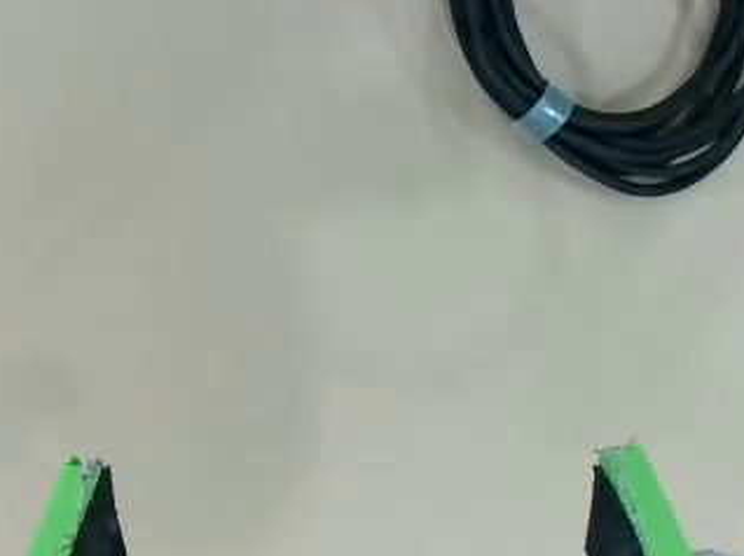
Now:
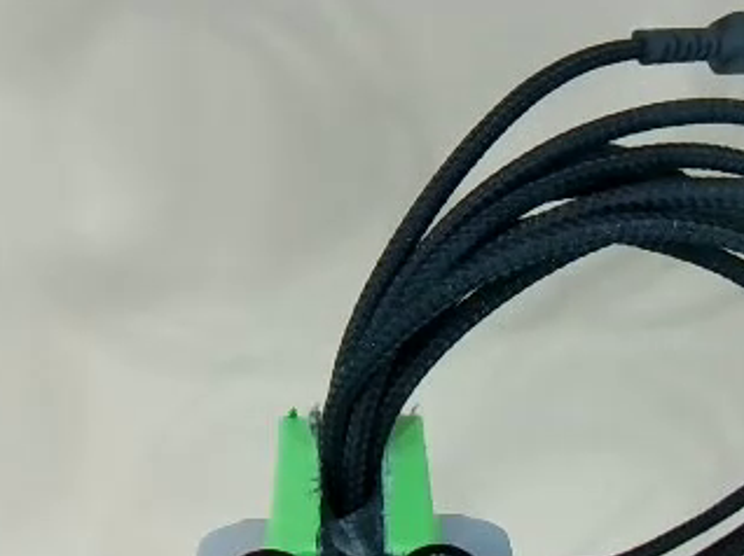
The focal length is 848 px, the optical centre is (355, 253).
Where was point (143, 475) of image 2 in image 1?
[442, 493]
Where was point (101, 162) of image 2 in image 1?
[304, 193]
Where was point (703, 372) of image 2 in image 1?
out of view
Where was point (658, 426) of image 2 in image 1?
out of view
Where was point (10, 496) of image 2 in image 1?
out of view
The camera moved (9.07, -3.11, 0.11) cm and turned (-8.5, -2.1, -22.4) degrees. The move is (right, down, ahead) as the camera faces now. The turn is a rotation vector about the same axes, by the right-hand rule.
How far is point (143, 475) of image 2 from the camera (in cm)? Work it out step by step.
Same point in image 1: (442, 493)
Lens distortion: too large to triangulate
Depth ≈ 29.2 cm
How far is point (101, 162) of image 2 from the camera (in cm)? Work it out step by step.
Same point in image 1: (304, 193)
Lens distortion: too large to triangulate
Depth ≈ 26.2 cm
